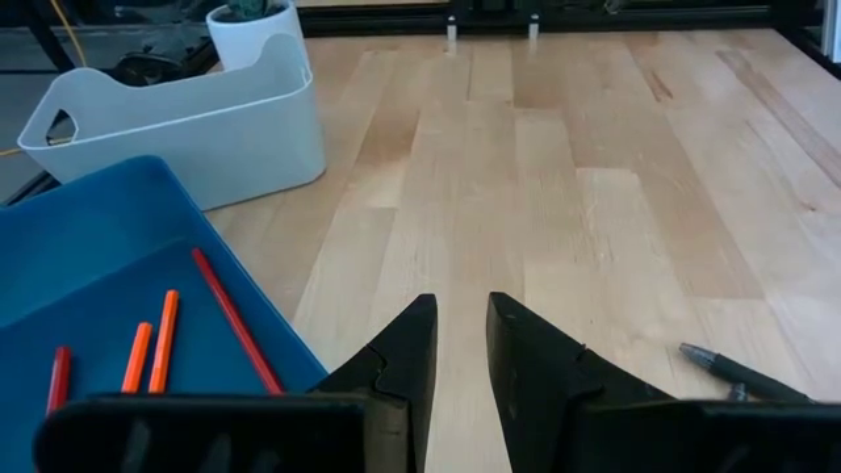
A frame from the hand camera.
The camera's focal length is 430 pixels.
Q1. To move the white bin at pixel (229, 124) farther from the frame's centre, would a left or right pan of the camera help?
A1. right

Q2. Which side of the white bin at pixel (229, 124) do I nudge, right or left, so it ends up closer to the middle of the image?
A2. left

